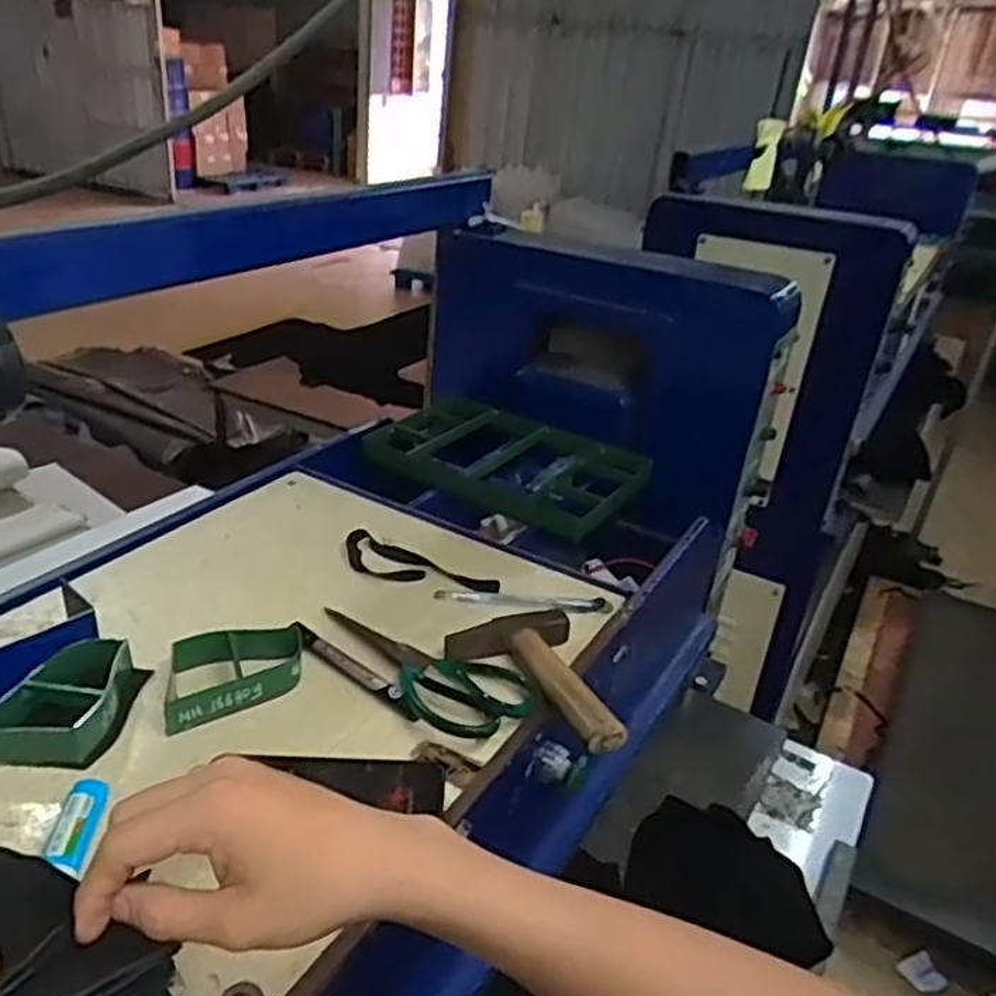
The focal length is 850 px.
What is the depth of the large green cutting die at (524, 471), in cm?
104.1
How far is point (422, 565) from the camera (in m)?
0.809
